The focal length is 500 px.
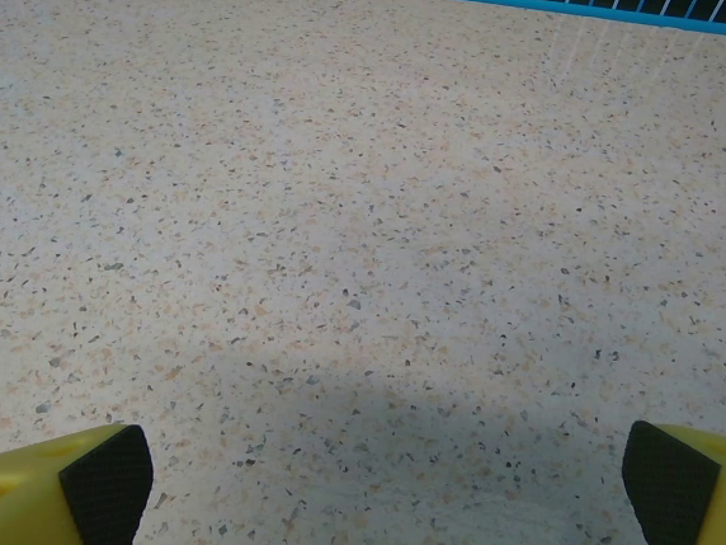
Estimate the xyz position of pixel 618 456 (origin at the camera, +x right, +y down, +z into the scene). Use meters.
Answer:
(0.085, 0.061, 0.162)

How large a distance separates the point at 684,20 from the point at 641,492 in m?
0.409

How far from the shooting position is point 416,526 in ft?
0.491

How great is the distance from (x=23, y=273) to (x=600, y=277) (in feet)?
0.786

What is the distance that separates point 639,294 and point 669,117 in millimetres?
138

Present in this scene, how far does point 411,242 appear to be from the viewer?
0.714 ft

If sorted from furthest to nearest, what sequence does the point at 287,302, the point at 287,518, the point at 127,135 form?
1. the point at 127,135
2. the point at 287,302
3. the point at 287,518

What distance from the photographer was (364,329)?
0.191m

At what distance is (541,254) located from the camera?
0.214 metres

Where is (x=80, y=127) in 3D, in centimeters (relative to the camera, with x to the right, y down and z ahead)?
(-14.9, -7.6, 26.4)

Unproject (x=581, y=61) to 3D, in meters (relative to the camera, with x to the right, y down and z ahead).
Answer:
(0.141, -0.136, 0.312)

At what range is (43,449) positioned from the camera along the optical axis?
3.21 inches

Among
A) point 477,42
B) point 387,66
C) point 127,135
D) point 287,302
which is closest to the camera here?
point 287,302

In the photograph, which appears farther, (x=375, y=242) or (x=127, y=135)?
(x=127, y=135)

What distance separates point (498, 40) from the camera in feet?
1.072

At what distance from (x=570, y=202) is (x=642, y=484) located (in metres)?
0.170

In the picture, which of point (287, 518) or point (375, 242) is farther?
point (375, 242)

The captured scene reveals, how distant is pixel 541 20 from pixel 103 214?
31.1cm

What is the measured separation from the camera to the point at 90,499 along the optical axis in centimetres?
7.9

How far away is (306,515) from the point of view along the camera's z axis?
5.97 inches

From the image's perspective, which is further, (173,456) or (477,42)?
(477,42)

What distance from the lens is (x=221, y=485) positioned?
0.157 metres

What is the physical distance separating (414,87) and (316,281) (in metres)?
0.150
